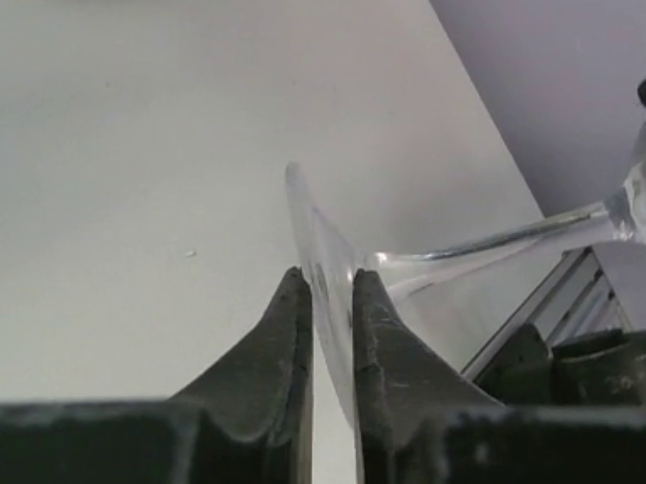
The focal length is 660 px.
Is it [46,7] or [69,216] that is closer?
[69,216]

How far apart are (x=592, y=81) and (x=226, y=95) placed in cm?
44.0

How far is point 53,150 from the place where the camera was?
0.36 metres

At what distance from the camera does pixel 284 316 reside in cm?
11.5

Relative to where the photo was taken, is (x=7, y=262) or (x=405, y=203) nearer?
(x=7, y=262)

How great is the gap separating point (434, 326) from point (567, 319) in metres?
0.22

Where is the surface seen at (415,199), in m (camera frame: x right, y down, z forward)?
(0.081, -0.037, 0.573)

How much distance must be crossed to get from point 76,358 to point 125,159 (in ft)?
0.40

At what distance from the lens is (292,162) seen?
1.558ft

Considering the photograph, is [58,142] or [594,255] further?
[594,255]

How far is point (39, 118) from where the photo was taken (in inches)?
14.17

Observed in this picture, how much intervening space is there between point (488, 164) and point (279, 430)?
646mm

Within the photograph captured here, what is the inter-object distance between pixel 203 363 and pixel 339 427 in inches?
4.14

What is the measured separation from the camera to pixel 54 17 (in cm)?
38.7

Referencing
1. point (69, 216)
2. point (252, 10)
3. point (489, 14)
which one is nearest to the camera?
point (69, 216)

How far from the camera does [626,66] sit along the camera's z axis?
674mm

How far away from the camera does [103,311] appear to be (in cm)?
34.8

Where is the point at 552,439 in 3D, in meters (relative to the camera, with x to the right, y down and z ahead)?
(0.012, 0.010, 0.034)

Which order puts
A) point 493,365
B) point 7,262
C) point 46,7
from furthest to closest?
1. point 493,365
2. point 46,7
3. point 7,262

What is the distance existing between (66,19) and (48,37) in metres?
0.02

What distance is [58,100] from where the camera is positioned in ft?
1.22

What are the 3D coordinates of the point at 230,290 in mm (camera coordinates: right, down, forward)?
(-57, 30, 407)

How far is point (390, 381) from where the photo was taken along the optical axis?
8.6 cm
